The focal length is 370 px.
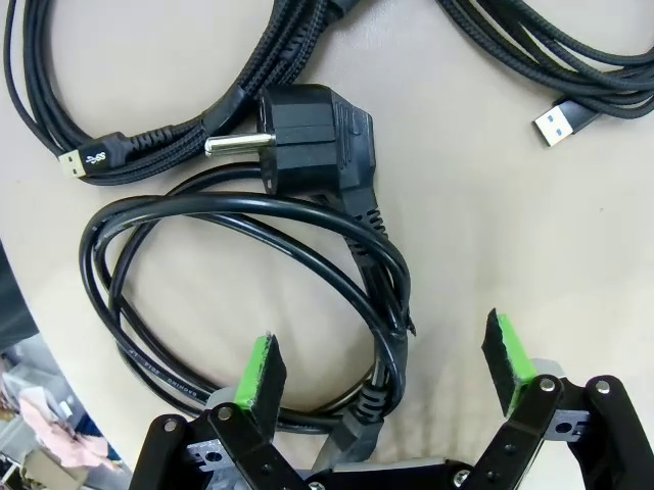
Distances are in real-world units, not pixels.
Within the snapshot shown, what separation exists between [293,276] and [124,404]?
0.174m

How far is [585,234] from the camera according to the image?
5.31 inches

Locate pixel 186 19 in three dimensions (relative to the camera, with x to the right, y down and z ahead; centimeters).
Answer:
(-5.7, -9.3, 12.2)

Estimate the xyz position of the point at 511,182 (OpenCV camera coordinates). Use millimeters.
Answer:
(72, -27, 132)

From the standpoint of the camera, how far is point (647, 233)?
0.129 meters

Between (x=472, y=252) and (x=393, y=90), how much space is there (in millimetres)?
72

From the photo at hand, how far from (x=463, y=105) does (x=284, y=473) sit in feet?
0.427

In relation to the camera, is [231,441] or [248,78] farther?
[248,78]

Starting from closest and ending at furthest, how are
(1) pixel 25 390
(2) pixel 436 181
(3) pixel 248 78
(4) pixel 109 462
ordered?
1. (3) pixel 248 78
2. (2) pixel 436 181
3. (1) pixel 25 390
4. (4) pixel 109 462

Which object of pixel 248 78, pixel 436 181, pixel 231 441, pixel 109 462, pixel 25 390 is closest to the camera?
pixel 231 441

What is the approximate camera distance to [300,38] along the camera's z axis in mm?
111

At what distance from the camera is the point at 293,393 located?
188mm

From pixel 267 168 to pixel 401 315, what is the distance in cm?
7.4

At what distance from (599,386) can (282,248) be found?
0.115m

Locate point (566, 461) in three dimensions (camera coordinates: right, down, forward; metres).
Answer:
(0.169, 0.150, 0.193)

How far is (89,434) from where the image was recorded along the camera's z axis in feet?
5.583

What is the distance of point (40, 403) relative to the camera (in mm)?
1493

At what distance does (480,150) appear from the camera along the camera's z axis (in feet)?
0.424

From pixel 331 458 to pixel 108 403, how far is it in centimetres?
17.8

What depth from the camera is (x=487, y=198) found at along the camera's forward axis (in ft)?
0.446

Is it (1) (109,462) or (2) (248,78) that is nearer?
(2) (248,78)

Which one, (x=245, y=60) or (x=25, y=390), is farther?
(x=25, y=390)

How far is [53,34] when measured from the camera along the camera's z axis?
126 mm
